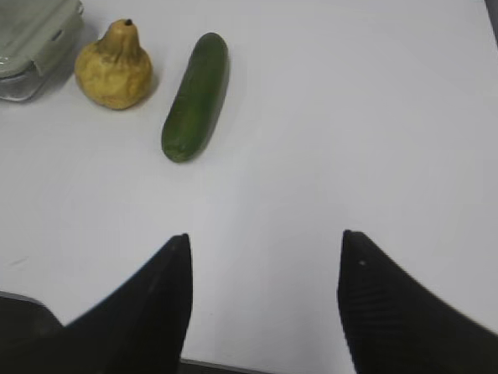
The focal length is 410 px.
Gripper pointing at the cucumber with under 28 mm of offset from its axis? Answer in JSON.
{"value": false}

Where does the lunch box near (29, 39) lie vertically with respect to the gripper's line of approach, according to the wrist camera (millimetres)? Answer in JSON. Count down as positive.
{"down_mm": -28}

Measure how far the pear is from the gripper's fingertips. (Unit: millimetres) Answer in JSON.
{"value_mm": 327}

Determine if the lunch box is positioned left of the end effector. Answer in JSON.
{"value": true}

